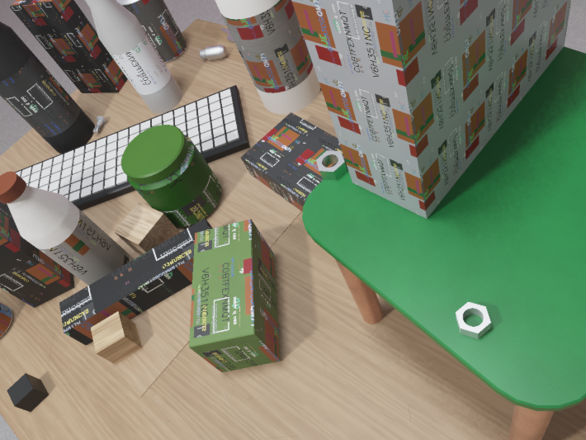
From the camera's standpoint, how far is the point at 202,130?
711 millimetres

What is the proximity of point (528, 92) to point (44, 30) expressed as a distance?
736 millimetres

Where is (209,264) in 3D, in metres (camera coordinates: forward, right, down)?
(0.497, -0.084, 0.045)

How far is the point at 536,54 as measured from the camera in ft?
1.094

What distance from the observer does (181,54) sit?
0.868 m

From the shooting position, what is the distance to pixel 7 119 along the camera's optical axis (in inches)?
94.29

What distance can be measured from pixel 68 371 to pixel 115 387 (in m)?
0.073

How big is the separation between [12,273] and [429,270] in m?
0.501

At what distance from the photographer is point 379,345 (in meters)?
0.475

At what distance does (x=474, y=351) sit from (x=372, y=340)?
22.1 centimetres

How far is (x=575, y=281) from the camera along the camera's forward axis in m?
0.269

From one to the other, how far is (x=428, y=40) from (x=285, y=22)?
40.9cm

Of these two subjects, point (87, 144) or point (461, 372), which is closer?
point (461, 372)

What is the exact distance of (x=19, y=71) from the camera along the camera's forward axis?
694mm

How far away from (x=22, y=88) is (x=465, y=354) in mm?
700

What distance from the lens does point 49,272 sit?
23.71 inches

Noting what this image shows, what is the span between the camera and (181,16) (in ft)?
8.018

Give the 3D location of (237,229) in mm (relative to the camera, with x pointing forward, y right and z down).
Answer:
(512, -57, 9)

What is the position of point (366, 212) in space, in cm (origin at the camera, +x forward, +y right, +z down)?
(33.7, 5.0, -0.5)
